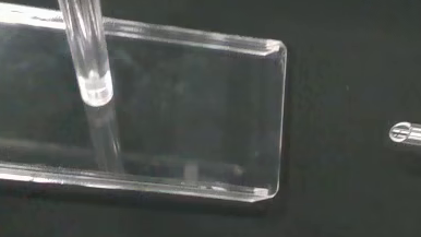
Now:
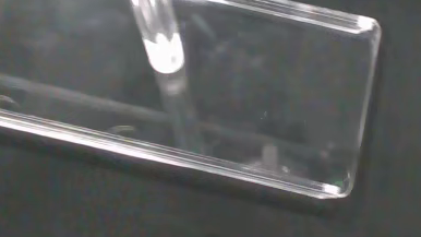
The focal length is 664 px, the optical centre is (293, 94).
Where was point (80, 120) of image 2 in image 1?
[19, 158]
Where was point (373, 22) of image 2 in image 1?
[279, 43]
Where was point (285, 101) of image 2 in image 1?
[210, 119]
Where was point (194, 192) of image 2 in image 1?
[137, 211]
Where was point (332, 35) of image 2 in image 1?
[244, 58]
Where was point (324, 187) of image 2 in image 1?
[254, 191]
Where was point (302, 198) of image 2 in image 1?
[236, 203]
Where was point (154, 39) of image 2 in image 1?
[87, 77]
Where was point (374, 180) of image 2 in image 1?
[296, 180]
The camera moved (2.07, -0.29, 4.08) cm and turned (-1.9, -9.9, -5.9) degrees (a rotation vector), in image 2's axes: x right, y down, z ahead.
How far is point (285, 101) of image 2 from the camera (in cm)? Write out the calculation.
Same point in image 1: (210, 119)
Lens distortion: small
With the camera's turn undone = (210, 119) rotated by (1.9, 9.9, 5.9) degrees = (324, 94)
Shift in x = 324 − 285 = 39 px
Pixels from centre = 324 − 293 = 31 px
Depth = (focal length × move right − pixels from centre × move ahead) / shift = (664 × 2.07 − 31 × 4.08) / 39 = (1374.48 − 126.48) / 39 = 1248 / 39 = 32.0 cm
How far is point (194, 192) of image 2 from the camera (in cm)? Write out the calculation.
Same point in image 1: (137, 211)
Lens distortion: small
With the camera's turn undone = (137, 211) rotated by (1.9, 9.9, 5.9) degrees = (245, 175)
Shift in x = 245 − 194 = 51 px
Pixels from centre = 245 − 293 = -48 px
Depth = (focal length × move right − pixels from centre × move ahead) / shift = (664 × 2.07 − (-48) × 4.08) / 51 = (1374.48 − (-195.84)) / 51 = 1570.32 / 51 = 30.8 cm
